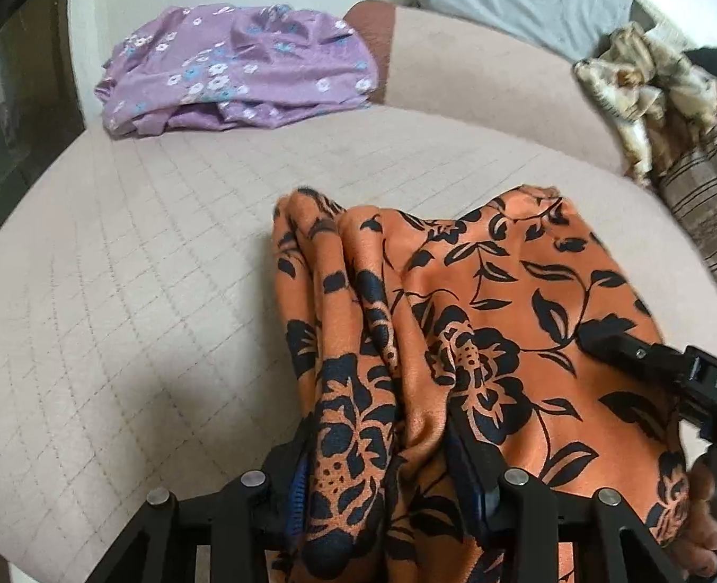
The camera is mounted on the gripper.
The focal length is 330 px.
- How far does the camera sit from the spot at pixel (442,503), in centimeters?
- 8.6 centimeters
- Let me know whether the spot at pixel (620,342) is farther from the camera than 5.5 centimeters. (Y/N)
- Y
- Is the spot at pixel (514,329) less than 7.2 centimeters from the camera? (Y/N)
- N
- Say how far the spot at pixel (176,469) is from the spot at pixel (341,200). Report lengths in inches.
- 10.1 inches
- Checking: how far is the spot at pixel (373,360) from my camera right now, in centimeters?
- 12.1 centimeters
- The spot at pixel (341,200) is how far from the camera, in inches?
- 11.8 inches
